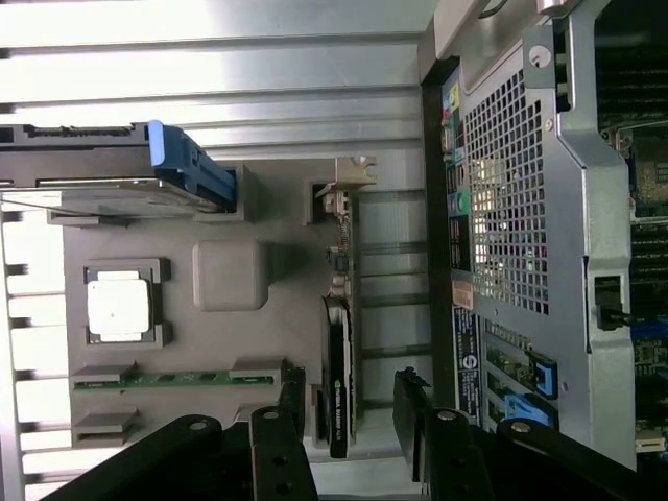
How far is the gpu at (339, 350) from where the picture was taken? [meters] About 0.231 meters.
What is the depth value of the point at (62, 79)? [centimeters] Approximately 30.3 centimeters.
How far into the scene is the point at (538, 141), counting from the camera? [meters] 0.174 meters, roughly.
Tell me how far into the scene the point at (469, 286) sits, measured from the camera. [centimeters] Close to 26.3 centimeters.
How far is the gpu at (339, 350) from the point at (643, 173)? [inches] 10.2 inches or so.
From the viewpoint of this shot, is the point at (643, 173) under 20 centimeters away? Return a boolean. false
